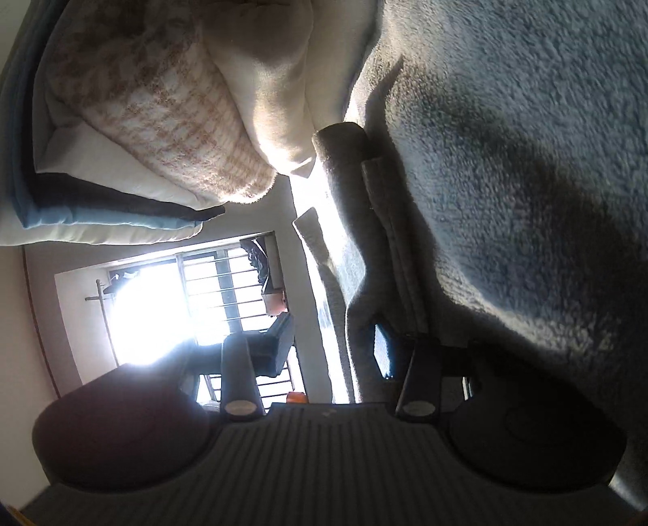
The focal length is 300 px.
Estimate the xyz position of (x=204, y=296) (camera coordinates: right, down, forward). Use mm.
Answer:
(-1057, 380, 2392)

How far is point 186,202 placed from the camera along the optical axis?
0.699 feet

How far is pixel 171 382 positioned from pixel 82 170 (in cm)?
8.7

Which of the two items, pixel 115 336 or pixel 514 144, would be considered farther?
pixel 115 336

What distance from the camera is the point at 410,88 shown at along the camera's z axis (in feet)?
0.32

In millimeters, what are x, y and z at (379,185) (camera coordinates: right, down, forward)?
(22, -29, 130)

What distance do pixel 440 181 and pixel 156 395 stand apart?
0.10 meters

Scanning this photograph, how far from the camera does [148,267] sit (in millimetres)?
2373

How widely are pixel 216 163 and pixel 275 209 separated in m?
1.53

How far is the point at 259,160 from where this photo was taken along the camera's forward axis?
0.766 ft

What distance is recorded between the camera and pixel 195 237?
1642 mm

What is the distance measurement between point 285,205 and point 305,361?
931mm

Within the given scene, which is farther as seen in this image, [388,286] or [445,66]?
[388,286]

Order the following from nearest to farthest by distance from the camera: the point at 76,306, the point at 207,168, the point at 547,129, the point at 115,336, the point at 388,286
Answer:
the point at 547,129
the point at 388,286
the point at 207,168
the point at 76,306
the point at 115,336

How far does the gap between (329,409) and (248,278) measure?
248.1 centimetres

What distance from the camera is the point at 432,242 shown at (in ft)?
0.38

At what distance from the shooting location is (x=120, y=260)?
5.382 ft

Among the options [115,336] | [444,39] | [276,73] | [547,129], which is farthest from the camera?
[115,336]

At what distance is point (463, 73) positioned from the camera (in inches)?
2.74

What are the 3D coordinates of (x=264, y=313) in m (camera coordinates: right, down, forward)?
(-0.545, 0.517, 2.451)

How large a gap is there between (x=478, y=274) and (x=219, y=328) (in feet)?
8.58

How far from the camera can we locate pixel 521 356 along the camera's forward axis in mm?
73

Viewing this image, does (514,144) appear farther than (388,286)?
No
